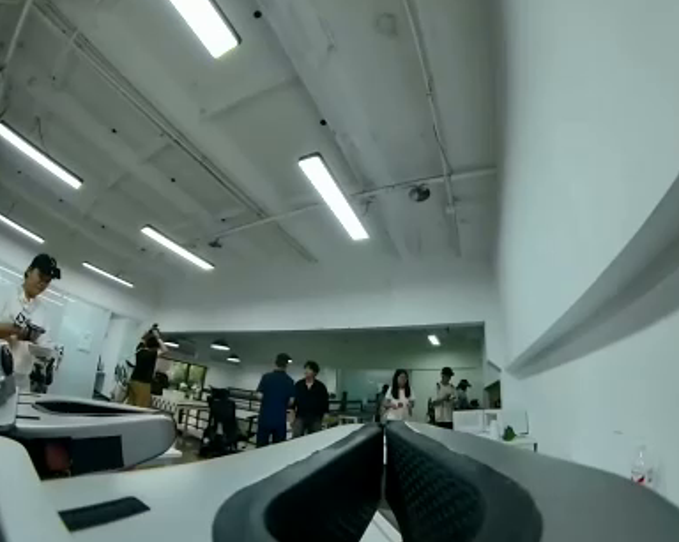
| point x=301, y=131 distance to camera (meters) | 2.35 |
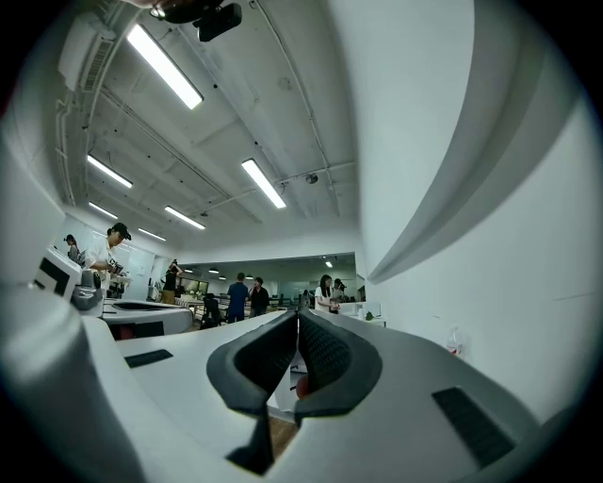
| point x=313, y=204 distance to camera (meters) | 3.20 |
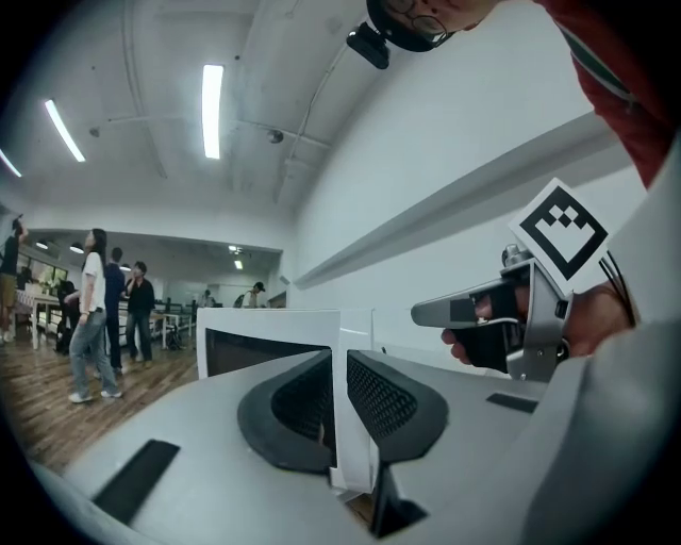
| point x=286, y=151 distance to camera (meters) | 1.88 |
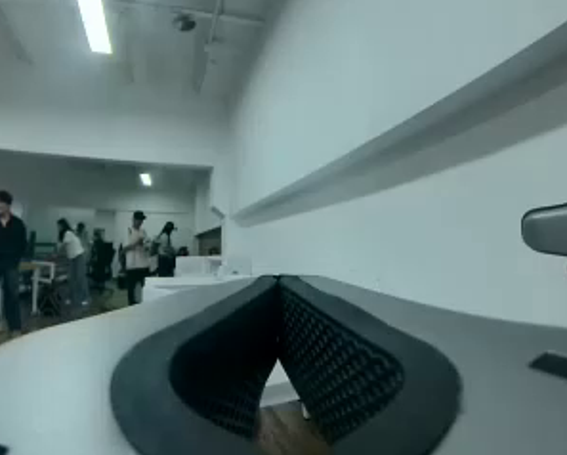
| point x=251, y=102 distance to camera (meters) | 2.46 |
